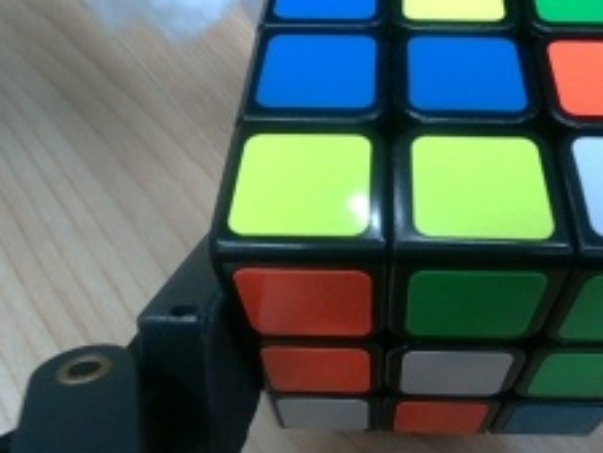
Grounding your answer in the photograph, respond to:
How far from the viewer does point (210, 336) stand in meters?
0.064

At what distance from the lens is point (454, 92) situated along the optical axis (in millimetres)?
62

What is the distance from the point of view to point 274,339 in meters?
0.068

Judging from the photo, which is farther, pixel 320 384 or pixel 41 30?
pixel 41 30

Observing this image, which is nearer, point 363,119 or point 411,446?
point 363,119

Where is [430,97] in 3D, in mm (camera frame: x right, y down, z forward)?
(14, -14, 62)

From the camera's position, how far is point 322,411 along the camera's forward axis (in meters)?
0.085

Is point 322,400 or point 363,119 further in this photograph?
point 322,400

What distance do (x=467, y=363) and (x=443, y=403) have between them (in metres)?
0.013

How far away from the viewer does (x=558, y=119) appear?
0.194 ft

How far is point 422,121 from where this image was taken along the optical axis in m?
0.060

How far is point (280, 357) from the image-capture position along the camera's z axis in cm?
7.2

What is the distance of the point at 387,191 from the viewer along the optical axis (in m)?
0.056

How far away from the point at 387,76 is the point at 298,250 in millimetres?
25

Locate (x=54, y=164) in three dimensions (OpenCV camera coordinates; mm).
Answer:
(-69, -17, 176)

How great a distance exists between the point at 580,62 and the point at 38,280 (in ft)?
0.441

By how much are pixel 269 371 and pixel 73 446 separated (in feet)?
0.086

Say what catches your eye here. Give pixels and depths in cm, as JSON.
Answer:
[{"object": "puzzle cube", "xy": [456, 180], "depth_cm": 5.5}]
